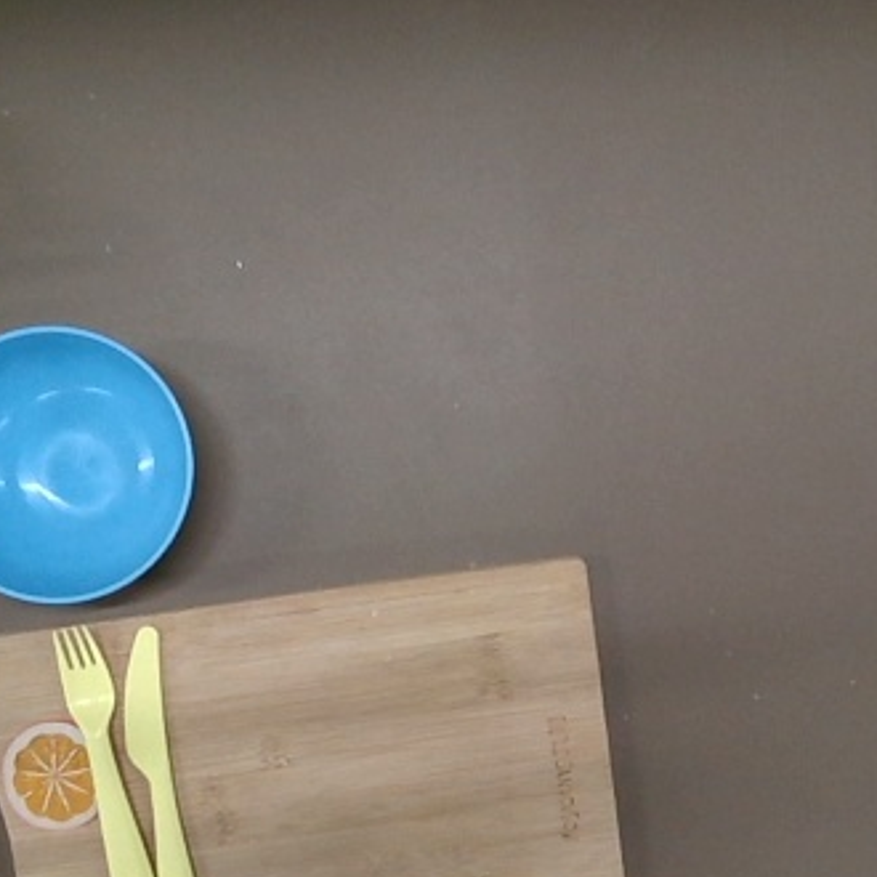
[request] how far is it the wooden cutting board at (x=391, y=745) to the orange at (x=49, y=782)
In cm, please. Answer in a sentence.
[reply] My estimate is 18.2 cm.
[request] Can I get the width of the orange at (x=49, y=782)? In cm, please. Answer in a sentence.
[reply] I'd put it at 4.8 cm.
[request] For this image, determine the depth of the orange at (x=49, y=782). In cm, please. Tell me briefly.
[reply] Depth: 54.1 cm.
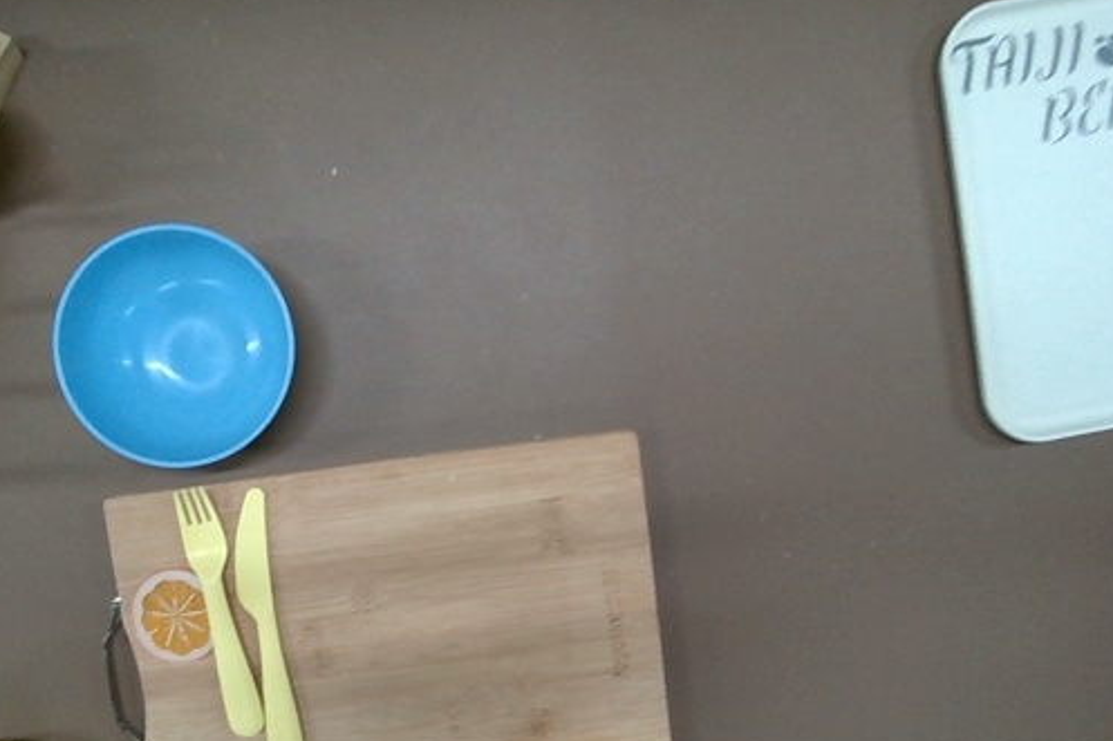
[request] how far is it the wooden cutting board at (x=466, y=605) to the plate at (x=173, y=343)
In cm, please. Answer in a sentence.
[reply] My estimate is 23.9 cm.
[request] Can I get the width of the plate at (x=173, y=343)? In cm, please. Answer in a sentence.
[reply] I'd put it at 13.3 cm.
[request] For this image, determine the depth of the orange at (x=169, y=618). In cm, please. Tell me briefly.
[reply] Depth: 53.2 cm.
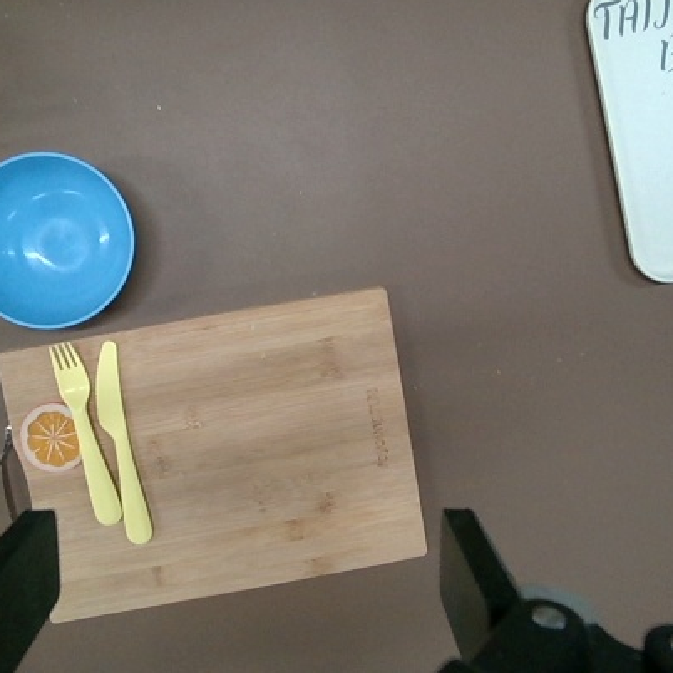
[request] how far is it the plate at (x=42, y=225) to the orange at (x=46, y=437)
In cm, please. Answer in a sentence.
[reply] My estimate is 17.6 cm.
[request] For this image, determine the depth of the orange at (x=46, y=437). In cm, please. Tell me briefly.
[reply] Depth: 53.6 cm.
